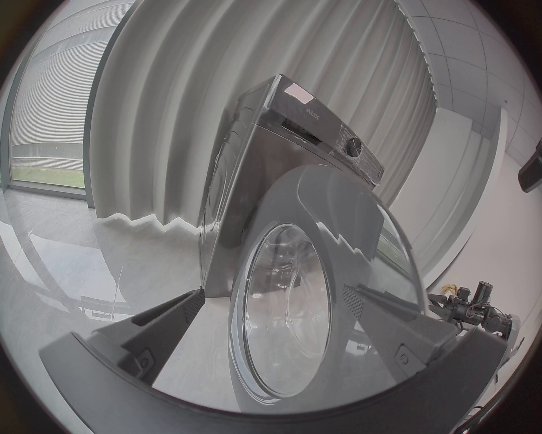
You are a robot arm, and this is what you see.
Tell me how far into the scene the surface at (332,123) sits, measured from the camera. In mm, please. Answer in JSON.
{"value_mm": 318}
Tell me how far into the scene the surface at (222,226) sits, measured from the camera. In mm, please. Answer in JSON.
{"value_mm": 390}
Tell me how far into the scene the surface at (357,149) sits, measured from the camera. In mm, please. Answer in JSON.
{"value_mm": 379}
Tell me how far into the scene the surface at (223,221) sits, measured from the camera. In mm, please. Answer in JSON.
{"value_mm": 382}
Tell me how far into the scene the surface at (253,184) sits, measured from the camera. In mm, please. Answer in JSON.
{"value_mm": 351}
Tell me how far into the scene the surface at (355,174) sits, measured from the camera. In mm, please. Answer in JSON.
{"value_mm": 458}
